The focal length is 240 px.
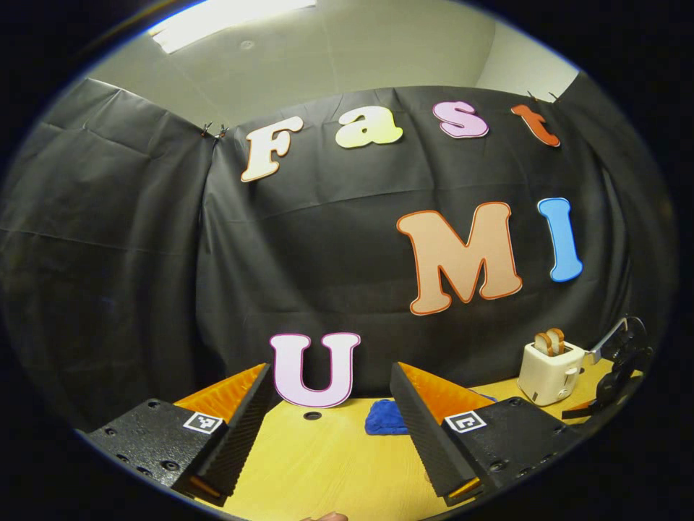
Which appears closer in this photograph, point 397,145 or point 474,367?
point 474,367

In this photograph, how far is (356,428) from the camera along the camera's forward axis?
441mm

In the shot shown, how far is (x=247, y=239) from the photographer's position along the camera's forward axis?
28.31 inches

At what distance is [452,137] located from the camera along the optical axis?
63.1 centimetres

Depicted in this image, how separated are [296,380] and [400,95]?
1.23 m

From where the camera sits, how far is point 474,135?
61.4cm

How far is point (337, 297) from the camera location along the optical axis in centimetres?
64.7

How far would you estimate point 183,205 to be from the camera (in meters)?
0.68

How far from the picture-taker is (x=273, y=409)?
549 millimetres

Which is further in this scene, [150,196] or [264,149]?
[264,149]

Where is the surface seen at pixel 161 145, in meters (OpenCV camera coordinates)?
(-0.714, -0.520, 0.574)

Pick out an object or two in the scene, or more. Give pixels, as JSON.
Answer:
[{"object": "wooden table", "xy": [333, 463]}, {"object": "toaster", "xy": [549, 370]}]

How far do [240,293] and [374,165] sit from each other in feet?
2.10

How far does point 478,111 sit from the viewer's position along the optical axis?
619 millimetres

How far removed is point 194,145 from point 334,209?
29.14 inches

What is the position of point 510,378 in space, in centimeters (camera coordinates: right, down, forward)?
(52.4, 41.4, 50.3)

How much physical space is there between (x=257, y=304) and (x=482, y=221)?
74.4cm
